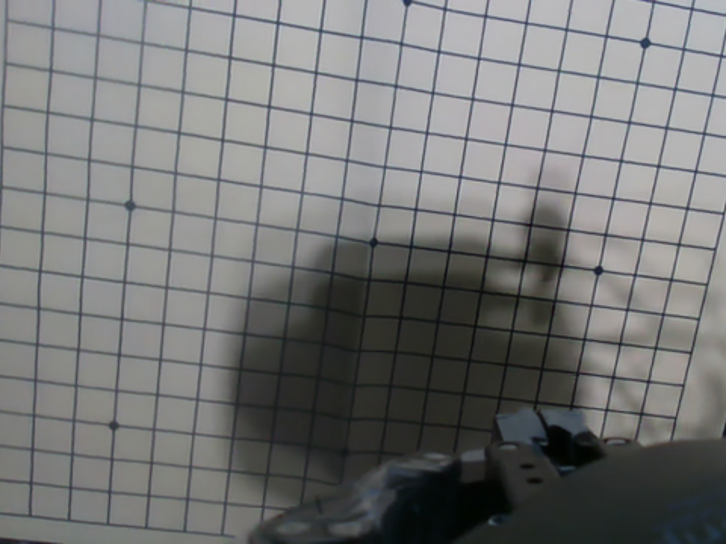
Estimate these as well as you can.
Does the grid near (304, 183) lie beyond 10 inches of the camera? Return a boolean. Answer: true
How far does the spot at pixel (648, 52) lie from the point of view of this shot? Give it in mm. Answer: 386 millimetres
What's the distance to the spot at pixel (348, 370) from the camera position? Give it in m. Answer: 0.427 metres
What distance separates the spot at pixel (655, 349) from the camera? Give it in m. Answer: 0.423 metres
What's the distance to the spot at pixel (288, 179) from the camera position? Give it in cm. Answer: 40.3 centimetres
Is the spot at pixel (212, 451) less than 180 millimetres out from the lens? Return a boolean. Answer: false
